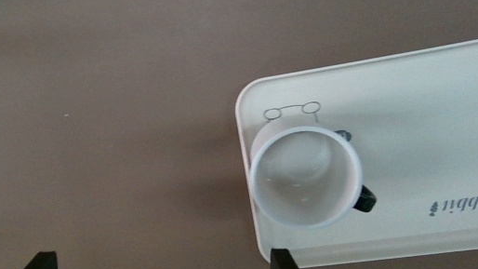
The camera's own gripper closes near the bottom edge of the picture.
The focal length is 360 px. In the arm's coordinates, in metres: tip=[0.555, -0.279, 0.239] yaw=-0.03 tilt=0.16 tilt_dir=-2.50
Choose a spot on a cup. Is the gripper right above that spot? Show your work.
Cup: at (307, 177)
Going straight down, the gripper lands at: (206, 136)
Offset right in the picture: about 0.110 m
Offset up in the picture: about -0.045 m
Picture right, in the arm's axes = (cos(yaw), sin(yaw)) = (cos(-0.03), sin(-0.03)) = (1.000, -0.030)
Picture up, in the arm's axes = (-sin(yaw), cos(yaw)) = (0.030, 1.000)
Move = offset right * picture right + offset up * picture up = 0.110 * (1.000, -0.030) + (-0.045) * (0.030, 1.000) = (0.109, -0.048) m
Target = tip + move = (0.555, -0.279) + (0.109, -0.048) = (0.664, -0.327) m
Distance to move = sqrt(0.109^2 + (-0.048)^2) = 0.119 m
Lined up (within 0.02 m)? 0.119 >= 0.02, so no
